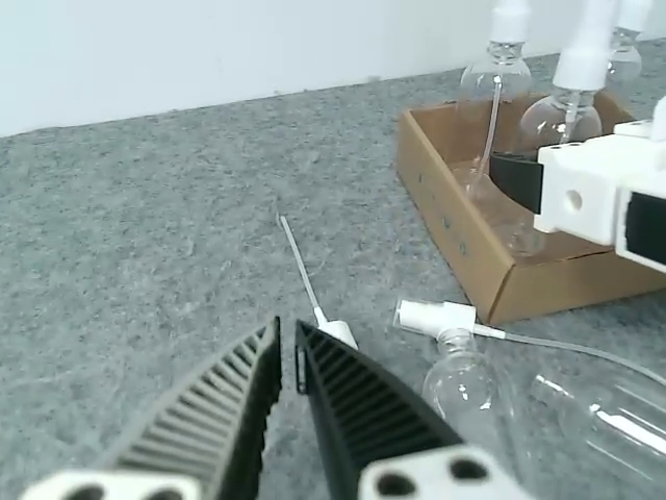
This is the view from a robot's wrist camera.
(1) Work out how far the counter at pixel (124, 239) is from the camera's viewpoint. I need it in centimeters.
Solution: about 34.6 centimeters
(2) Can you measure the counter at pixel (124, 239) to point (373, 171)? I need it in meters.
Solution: about 0.203 meters
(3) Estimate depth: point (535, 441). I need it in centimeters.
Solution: about 22.7 centimeters
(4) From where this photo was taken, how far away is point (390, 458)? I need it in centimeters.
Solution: about 8.1 centimeters
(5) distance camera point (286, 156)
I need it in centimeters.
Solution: about 41.3 centimeters
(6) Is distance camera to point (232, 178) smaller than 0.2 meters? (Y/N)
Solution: N
